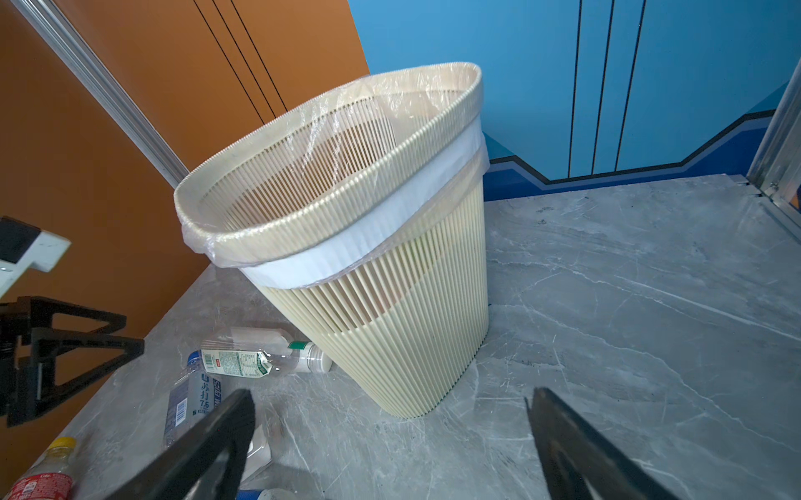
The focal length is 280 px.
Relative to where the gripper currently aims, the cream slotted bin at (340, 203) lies 2 cm left and 4 cm up.
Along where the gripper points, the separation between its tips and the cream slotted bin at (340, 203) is 8 cm.
